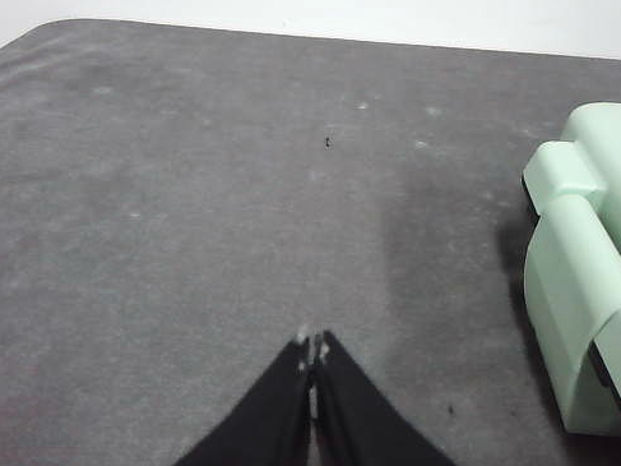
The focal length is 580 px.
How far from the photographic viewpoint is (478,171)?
1.414 ft

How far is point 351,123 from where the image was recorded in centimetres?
48.9

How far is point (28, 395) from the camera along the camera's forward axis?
251 millimetres

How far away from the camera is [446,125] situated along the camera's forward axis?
1.623 ft

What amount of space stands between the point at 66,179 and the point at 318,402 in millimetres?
334

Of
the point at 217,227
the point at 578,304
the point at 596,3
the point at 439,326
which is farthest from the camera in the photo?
the point at 596,3

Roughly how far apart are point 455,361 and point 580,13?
0.530 metres

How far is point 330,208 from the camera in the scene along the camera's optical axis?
14.95 inches

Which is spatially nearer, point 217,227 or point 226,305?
point 226,305

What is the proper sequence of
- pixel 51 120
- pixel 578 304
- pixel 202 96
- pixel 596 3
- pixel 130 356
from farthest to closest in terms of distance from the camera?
1. pixel 596 3
2. pixel 202 96
3. pixel 51 120
4. pixel 130 356
5. pixel 578 304

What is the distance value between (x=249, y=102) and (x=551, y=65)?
353 millimetres

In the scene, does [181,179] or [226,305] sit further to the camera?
[181,179]

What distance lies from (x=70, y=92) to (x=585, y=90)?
1.625 feet

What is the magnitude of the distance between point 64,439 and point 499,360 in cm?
19.4

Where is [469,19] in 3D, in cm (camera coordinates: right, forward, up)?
(18.1, 65.3, 24.3)

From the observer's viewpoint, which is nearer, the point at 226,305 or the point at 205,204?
the point at 226,305

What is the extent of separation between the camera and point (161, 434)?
0.784ft

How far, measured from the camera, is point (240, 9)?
659 mm

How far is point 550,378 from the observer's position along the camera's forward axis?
27.2cm

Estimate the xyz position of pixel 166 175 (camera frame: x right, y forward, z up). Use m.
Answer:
(-0.100, 0.402, 0.040)

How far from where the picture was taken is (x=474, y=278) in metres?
0.329

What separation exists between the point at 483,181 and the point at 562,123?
146 millimetres

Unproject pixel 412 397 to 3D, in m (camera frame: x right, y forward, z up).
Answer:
(0.045, 0.260, -0.073)
